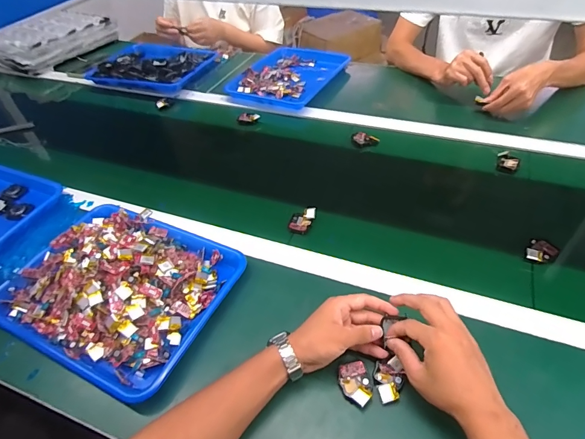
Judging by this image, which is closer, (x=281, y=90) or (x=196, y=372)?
(x=196, y=372)

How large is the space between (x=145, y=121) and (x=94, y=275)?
1.472m

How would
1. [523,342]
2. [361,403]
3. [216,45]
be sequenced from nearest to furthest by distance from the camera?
[361,403]
[523,342]
[216,45]

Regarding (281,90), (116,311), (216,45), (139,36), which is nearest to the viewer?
(116,311)

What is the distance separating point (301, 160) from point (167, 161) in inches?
38.79

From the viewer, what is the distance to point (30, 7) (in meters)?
1.366

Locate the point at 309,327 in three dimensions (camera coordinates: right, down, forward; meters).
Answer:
(0.021, 0.130, 0.439)

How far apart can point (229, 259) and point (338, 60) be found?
0.756 meters

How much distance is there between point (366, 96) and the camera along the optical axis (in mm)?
961

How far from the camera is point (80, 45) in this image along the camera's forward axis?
1.215 metres

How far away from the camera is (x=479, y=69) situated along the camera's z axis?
0.808 metres

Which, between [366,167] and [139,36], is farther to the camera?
[139,36]

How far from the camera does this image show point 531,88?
74.6 centimetres

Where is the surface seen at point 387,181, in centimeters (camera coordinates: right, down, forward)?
(33.1, -13.2, 126.3)

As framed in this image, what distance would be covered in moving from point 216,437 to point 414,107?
2.751ft

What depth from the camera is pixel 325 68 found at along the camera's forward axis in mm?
1036

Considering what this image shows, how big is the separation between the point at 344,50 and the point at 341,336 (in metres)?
2.412

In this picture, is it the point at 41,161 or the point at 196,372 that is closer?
the point at 196,372

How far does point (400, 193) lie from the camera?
126.0cm

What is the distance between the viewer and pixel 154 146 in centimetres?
196.2

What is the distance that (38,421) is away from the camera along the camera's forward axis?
0.608 m

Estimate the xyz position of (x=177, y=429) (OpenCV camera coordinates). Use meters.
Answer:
(-0.117, 0.215, 0.378)

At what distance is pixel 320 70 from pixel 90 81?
659 mm
